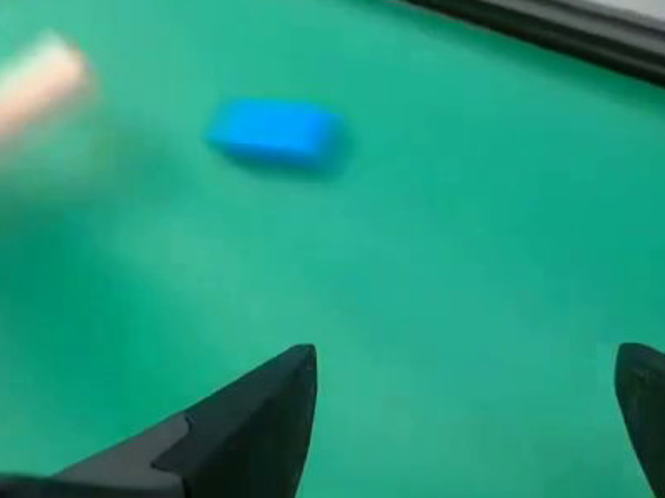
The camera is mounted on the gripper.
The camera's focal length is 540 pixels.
The blue block @ (267, 130) has a depth from the camera of 11.1 inches.
Centering the claw on the blue block @ (267, 130) means moving it 3.4 inches left and 1.0 inches up.
